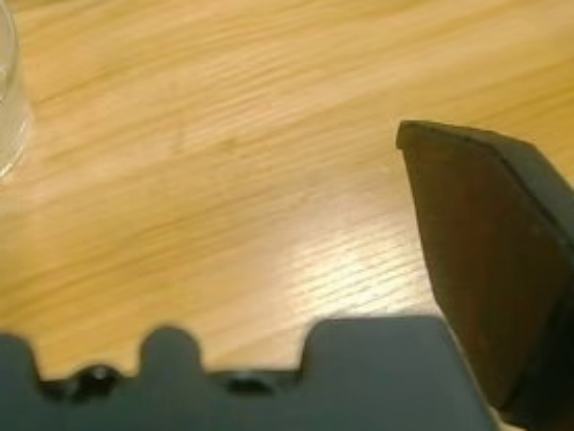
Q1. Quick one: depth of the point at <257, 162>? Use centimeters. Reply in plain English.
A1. 30 cm.

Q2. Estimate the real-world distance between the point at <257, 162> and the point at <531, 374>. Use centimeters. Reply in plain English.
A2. It's about 22 cm.

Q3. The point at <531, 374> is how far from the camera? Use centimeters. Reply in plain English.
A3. Maybe 9 cm.

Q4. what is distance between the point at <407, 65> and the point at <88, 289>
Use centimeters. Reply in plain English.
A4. 20 cm

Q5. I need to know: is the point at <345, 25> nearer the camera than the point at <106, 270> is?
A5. No.

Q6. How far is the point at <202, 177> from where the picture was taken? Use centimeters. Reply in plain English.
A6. Roughly 29 cm.

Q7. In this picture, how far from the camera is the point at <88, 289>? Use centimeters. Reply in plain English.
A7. Maybe 27 cm.

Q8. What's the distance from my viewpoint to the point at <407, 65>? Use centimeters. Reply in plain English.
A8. 34 cm.

